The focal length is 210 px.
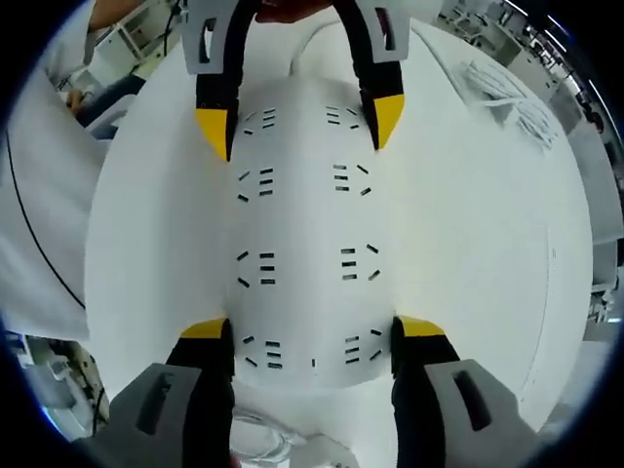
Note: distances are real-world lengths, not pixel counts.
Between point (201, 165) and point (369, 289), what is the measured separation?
0.469 ft

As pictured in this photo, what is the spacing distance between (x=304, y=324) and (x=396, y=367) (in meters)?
0.050

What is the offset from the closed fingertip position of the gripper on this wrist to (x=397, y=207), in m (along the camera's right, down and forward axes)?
(0.047, -0.073, 0.002)

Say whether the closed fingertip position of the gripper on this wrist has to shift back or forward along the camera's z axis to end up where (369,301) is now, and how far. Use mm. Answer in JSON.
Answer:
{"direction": "back", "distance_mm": 31}

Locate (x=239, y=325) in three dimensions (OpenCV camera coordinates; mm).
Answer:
(-37, 47, 94)

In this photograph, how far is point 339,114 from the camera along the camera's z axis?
0.113 metres

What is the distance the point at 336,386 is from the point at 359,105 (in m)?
0.172

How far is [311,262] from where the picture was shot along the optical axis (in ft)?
0.312

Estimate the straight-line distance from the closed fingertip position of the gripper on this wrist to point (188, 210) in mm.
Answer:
123

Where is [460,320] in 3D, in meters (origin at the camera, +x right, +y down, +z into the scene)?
(0.114, 0.066, 0.117)

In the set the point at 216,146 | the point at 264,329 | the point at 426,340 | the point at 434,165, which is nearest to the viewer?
the point at 426,340

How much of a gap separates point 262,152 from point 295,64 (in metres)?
0.126

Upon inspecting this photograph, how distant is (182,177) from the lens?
13.4 centimetres

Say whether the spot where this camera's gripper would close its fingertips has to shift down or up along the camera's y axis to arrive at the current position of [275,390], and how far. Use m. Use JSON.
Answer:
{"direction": "down", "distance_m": 0.029}

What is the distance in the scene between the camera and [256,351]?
0.294 ft

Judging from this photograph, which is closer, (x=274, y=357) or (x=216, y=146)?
(x=274, y=357)

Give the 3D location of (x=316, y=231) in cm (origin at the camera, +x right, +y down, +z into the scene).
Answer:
(0.2, -0.1, 9.6)

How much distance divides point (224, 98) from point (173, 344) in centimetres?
16.9

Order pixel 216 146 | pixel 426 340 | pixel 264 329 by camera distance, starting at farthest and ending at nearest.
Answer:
pixel 216 146 → pixel 264 329 → pixel 426 340

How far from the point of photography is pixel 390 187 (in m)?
0.132

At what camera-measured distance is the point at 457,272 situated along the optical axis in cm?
12.3

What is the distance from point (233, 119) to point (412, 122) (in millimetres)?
142

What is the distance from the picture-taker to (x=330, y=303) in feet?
0.303

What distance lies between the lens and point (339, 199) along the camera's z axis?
10.1 cm

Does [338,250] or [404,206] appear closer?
[338,250]

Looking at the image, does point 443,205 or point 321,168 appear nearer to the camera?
point 321,168

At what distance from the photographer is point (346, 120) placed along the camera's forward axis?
4.46 inches
